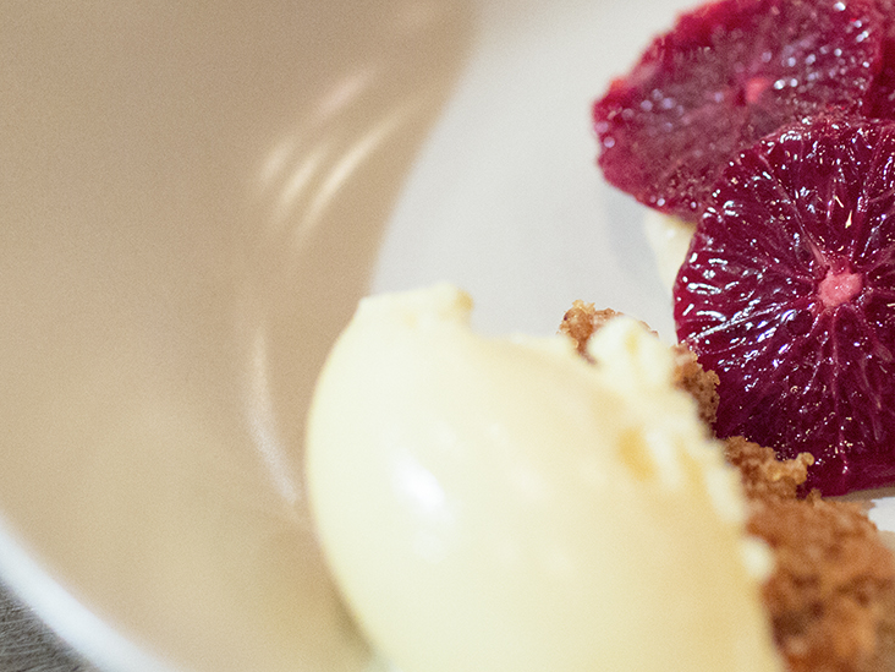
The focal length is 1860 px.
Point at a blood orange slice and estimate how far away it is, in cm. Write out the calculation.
Pixel: (860, 296)
Opposite edges: (836, 124), (888, 481)
Size in pixels = √((888 − 836)² + (481 − 124)²) = 361 px
Physical size ≈ 4.9 cm
Distance = focal length × physical size ÷ size in pixels = 1860 × 4.9 ÷ 361 = 25.2 cm
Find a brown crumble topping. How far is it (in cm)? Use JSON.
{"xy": [813, 579], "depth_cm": 22.3}
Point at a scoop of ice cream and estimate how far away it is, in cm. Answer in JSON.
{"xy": [549, 545], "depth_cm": 20.7}
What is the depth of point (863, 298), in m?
0.251
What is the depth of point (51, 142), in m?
0.269
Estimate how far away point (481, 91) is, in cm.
33.1
